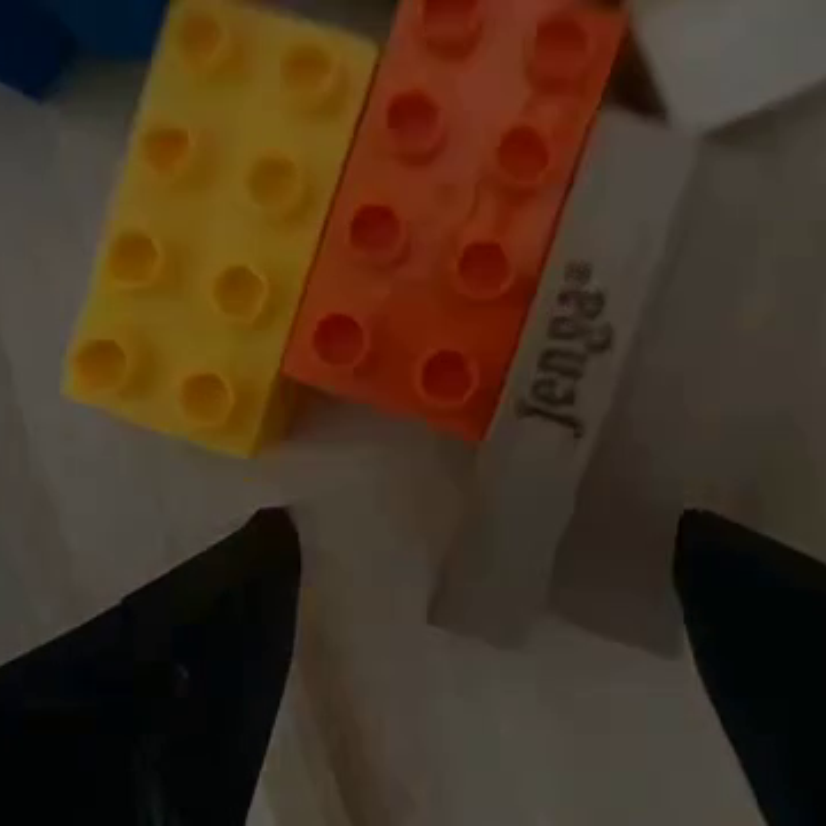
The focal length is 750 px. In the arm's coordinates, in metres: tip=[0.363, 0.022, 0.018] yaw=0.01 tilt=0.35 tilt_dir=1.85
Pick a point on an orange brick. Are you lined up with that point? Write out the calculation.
Orange brick: pixel (460, 196)
Where the gripper would land: (500, 549)
Gap right in the image ~ -0.005 m
Gap up in the image ~ 0.051 m
Image right, in the arm's axes = (cos(yaw), sin(yaw)) = (cos(0.01), sin(0.01)) = (1.000, 0.010)
Image up, in the arm's axes = (-sin(yaw), cos(yaw)) = (-0.010, 1.000)
Move = gap right * image right + gap up * image up = -0.005 * (1.000, 0.010) + 0.051 * (-0.010, 1.000) = (-0.006, 0.051) m
New position = tip + move = (0.363, 0.022) + (-0.006, 0.051) = (0.357, 0.073) m
Length of the move = sqrt((-0.006)**2 + 0.051**2) = 0.051 m
Lined up (within 0.02 m)? 0.051 >= 0.02, so no
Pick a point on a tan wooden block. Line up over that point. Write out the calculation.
Tan wooden block: pixel (574, 437)
Where the gripper would land: (500, 549)
Gap right in the image ~ 0.011 m
Gap up in the image ~ 0.017 m
Image right, in the arm's axes = (cos(yaw), sin(yaw)) = (cos(0.01), sin(0.01)) = (1.000, 0.010)
Image up, in the arm's axes = (-sin(yaw), cos(yaw)) = (-0.010, 1.000)
Move = gap right * image right + gap up * image up = 0.011 * (1.000, 0.010) + 0.017 * (-0.010, 1.000) = (0.011, 0.017) m
New position = tip + move = (0.363, 0.022) + (0.011, 0.017) = (0.374, 0.039) m
Length of the move = sqrt(0.011**2 + 0.017**2) = 0.02025 m
Lined up already (within 0.02 m)? 0.02025 >= 0.02, so no
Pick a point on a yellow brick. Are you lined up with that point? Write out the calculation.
Yellow brick: pixel (209, 230)
Where the gripper would land: (500, 549)
Gap right in the image ~ -0.042 m
Gap up in the image ~ 0.047 m
Image right, in the arm's axes = (cos(yaw), sin(yaw)) = (cos(0.01), sin(0.01)) = (1.000, 0.010)
Image up, in the arm's axes = (-sin(yaw), cos(yaw)) = (-0.010, 1.000)
Move = gap right * image right + gap up * image up = -0.042 * (1.000, 0.010) + 0.047 * (-0.010, 1.000) = (-0.042, 0.047) m
New position = tip + move = (0.363, 0.022) + (-0.042, 0.047) = (0.321, 0.069) m
Length of the move = sqrt((-0.042)**2 + 0.047**2) = 0.063 m
Lined up (within 0.02 m)? 0.063 >= 0.02, so no
